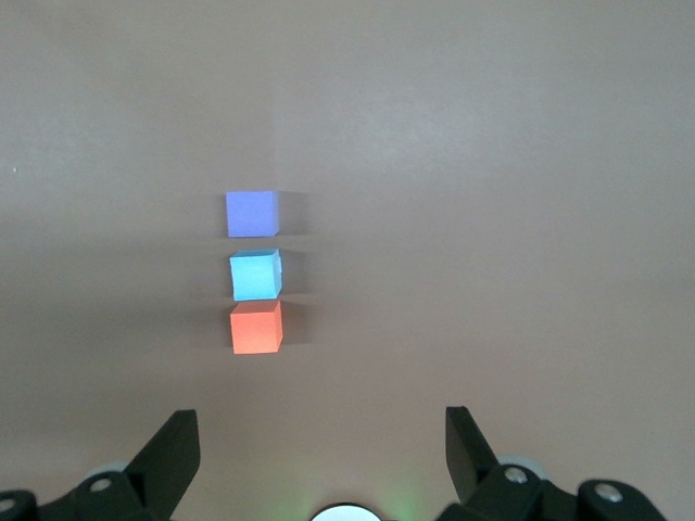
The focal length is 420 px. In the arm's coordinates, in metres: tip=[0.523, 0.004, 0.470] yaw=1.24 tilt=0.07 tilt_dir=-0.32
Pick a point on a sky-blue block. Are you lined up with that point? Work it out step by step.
Sky-blue block: at (256, 268)
Spot straight below the gripper: (339, 242)
Error right in the picture ≈ -0.114 m
Error up in the picture ≈ -0.028 m
Picture right, in the arm's axes = (cos(yaw), sin(yaw)) = (cos(1.24), sin(1.24)) = (0.325, 0.946)
Picture up, in the arm's axes = (-sin(yaw), cos(yaw)) = (-0.946, 0.325)
Move = error right × picture right + error up × picture up = -0.114 × (0.325, 0.946) + (-0.028) × (-0.946, 0.325) = (-0.011, -0.117) m
Goal = tip + move = (0.523, 0.004) + (-0.011, -0.117) = (0.512, -0.113) m
Length of the move = √((-0.011)² + (-0.117)²) = 0.118 m
Lined up (within 0.02 m)? 0.118 ≥ 0.02, so no
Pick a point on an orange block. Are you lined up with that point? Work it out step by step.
Orange block: at (254, 319)
Spot straight below the gripper: (339, 242)
Error right in the picture ≈ -0.119 m
Error up in the picture ≈ -0.099 m
Picture right, in the arm's axes = (cos(yaw), sin(yaw)) = (cos(1.24), sin(1.24)) = (0.325, 0.946)
Picture up, in the arm's axes = (-sin(yaw), cos(yaw)) = (-0.946, 0.325)
Move = error right × picture right + error up × picture up = -0.119 × (0.325, 0.946) + (-0.099) × (-0.946, 0.325) = (0.055, -0.145) m
Goal = tip + move = (0.523, 0.004) + (0.055, -0.145) = (0.578, -0.141) m
Length of the move = √(0.055² + (-0.145)²) = 0.155 m
Lined up (within 0.02 m)? 0.155 ≥ 0.02, so no
